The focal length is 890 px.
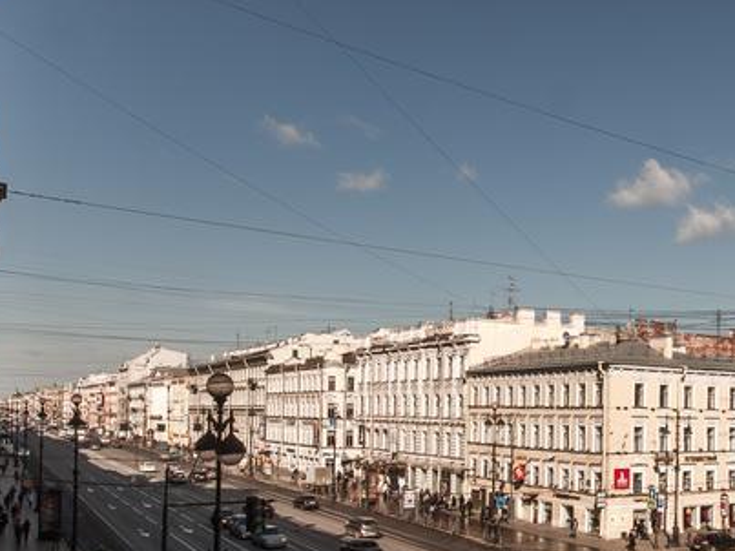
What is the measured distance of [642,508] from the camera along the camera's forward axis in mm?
49734

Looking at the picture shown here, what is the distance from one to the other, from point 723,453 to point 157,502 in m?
44.9

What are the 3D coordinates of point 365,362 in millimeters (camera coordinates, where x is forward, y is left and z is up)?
(81128, -223, -7989)

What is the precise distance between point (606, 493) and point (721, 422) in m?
9.75

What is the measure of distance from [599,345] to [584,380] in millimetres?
3418

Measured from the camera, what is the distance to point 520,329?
224 feet

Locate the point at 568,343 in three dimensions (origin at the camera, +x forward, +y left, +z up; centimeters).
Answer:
(6380, -1476, -502)

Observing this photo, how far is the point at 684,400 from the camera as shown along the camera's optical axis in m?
51.7

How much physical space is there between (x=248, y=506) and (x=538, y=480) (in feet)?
65.0

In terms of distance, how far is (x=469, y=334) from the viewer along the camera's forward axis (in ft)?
216

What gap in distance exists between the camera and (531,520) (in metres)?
56.1

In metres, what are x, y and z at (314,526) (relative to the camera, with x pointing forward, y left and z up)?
(58.78, 3.28, -16.61)

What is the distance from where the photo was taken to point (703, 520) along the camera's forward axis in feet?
170

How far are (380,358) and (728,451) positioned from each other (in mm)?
33582

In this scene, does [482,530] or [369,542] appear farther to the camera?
[482,530]

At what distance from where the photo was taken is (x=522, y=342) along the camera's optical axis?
6803cm

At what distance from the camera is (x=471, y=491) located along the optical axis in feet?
206

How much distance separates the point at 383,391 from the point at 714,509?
33.0 meters

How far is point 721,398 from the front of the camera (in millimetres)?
53017

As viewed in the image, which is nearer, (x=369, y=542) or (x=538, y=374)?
(x=369, y=542)
